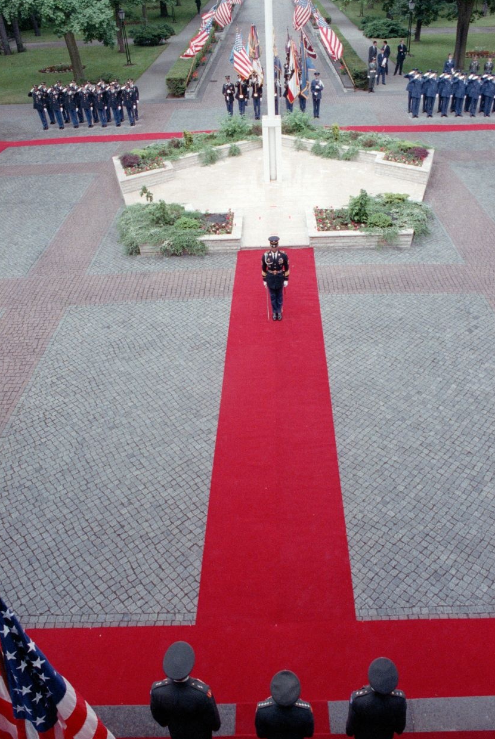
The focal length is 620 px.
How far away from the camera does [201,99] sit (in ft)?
96.1

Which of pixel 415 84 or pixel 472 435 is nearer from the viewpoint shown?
pixel 472 435

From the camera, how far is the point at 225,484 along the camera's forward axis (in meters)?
8.72

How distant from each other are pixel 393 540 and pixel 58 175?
17.7 metres

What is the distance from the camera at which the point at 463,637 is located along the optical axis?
6620 millimetres

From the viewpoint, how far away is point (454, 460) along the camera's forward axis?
8.83 metres

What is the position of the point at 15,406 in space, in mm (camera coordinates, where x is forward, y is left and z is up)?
(10584, 3909, -625)

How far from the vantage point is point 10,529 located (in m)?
8.26

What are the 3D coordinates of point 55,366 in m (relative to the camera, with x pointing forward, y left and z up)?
(11.51, 3.52, 0.05)

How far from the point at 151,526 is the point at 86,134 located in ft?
68.7

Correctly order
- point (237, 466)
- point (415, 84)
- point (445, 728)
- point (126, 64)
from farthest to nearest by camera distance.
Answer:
point (126, 64) > point (415, 84) > point (237, 466) > point (445, 728)

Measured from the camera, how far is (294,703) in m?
5.02

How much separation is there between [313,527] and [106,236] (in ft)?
36.1

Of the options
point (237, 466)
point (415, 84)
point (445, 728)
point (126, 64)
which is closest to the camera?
point (445, 728)

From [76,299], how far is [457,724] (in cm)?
1077

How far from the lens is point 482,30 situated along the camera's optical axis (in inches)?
1623

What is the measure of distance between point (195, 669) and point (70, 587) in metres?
1.87

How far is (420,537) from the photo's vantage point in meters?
7.71

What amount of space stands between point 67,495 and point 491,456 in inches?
238

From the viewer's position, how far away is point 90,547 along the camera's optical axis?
26.0 feet

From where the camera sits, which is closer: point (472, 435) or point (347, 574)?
point (347, 574)

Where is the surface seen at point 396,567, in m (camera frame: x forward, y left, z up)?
(7.39, -1.79, -2.38)

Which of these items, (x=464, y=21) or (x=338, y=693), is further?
(x=464, y=21)
